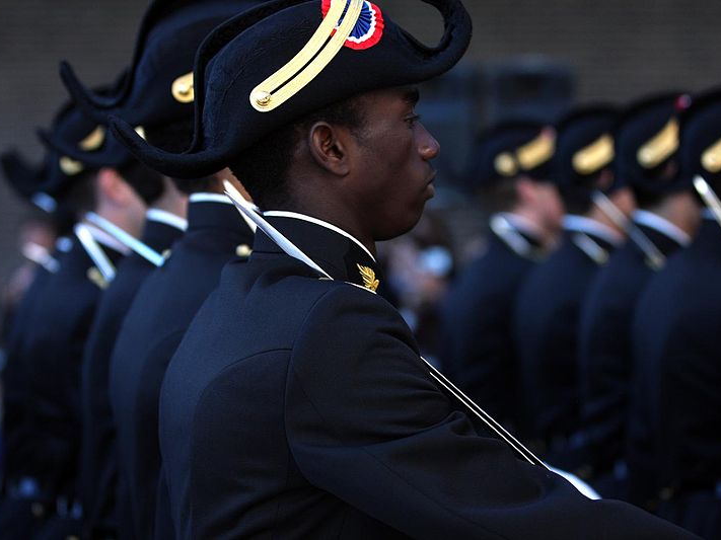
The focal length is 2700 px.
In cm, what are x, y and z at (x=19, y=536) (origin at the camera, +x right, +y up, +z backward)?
(-130, -102, -1034)

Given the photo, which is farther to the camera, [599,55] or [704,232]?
[599,55]

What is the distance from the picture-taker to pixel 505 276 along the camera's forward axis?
13.1 meters

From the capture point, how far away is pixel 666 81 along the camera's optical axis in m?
21.4

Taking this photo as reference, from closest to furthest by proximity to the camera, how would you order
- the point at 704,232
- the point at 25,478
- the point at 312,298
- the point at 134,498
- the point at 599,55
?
the point at 312,298
the point at 134,498
the point at 704,232
the point at 25,478
the point at 599,55

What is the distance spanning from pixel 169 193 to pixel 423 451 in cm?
360

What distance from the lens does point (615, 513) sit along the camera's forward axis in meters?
3.91

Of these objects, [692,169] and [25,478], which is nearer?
[692,169]

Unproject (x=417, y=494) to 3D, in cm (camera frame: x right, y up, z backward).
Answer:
(8, -32, -387)

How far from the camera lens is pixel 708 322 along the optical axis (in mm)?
7967

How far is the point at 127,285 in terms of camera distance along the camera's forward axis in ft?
24.5

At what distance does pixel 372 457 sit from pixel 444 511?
0.13 metres

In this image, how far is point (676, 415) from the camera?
26.8 feet

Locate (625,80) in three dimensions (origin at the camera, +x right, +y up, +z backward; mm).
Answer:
(2110, 1512, -21551)

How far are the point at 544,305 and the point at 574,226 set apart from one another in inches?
20.0

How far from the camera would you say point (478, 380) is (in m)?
12.8

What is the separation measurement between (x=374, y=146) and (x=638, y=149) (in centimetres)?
604

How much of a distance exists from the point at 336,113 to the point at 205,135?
0.29 metres

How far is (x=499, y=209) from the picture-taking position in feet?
45.2

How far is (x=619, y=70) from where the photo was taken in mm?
21552

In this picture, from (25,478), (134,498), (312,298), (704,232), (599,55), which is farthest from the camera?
(599,55)

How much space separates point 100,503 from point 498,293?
212 inches

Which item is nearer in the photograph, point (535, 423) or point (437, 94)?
point (535, 423)
